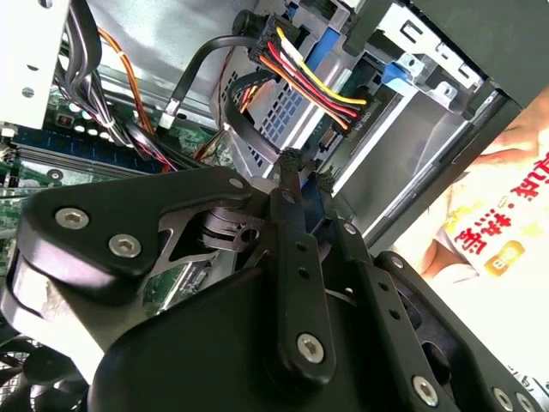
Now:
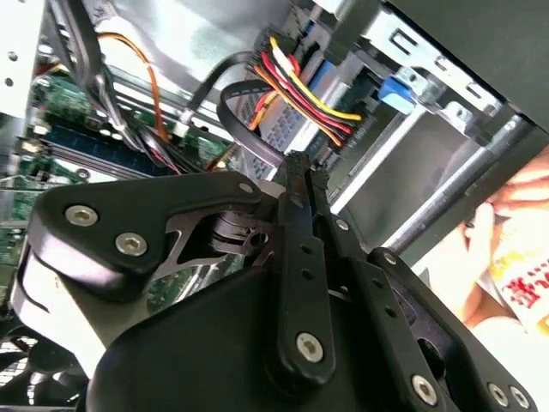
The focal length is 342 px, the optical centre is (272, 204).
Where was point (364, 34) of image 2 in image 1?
[380, 26]
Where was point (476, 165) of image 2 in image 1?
[461, 137]
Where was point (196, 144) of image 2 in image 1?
[176, 133]
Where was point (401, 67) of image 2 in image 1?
[403, 53]
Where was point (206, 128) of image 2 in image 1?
[183, 115]
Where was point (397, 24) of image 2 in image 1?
[408, 16]
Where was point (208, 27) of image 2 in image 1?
[181, 10]
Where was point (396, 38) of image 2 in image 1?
[406, 28]
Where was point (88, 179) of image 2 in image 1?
[62, 180]
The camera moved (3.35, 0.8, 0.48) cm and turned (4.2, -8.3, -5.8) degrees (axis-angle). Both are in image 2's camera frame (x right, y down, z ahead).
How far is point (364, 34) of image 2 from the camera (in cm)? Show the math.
Same point in image 1: (380, 26)
Lens distortion: small
Without the rotation = (380, 26) rotated by (-4.2, 8.3, 5.8) degrees = (450, 61)
Shift in x = 450 - 364 = 86 px
Pixels from centre = 450 - 272 = 178 px
Depth = (focal length · move right - pixels from centre · move ahead) / shift = (342 · 3.35 - 178 · 0.48) / 86 = (1145.7 - 85.44) / 86 = 1060.26 / 86 = 12.3 cm
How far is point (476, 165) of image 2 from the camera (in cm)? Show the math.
Same point in image 1: (461, 137)
Lens distortion: small
Without the rotation = (461, 137) rotated by (-4.2, 8.3, 5.8) degrees = (535, 181)
Shift in x = 535 - 476 = 59 px
Pixels from centre = 535 - 272 = 263 px
Depth = (focal length · move right - pixels from centre · move ahead) / shift = (342 · 3.35 - 263 · 0.48) / 59 = (1145.7 - 126.24) / 59 = 1019.46 / 59 = 17.3 cm
